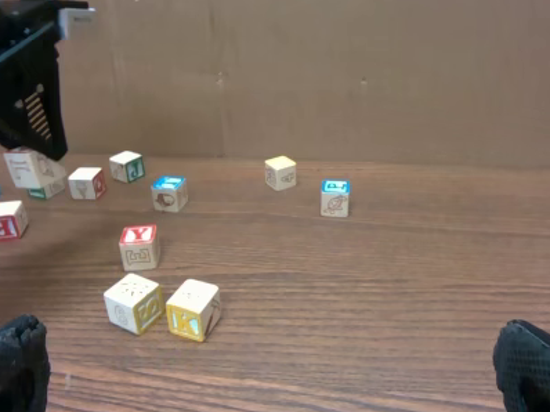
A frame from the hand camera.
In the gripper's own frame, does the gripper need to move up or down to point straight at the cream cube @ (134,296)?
Down.
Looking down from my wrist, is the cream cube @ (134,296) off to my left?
yes
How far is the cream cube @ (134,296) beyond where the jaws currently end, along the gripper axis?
195 mm forward.
